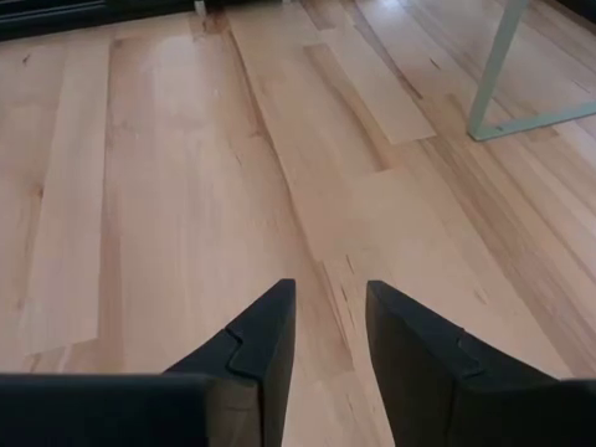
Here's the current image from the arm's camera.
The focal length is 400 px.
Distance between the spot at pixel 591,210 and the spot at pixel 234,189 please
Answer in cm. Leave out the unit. 25.9
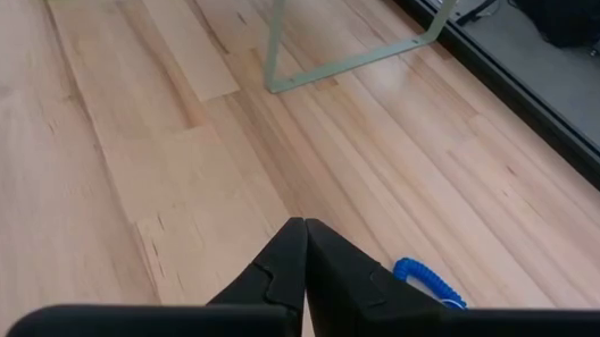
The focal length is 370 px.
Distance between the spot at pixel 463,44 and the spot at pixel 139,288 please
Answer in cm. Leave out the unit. 41.0
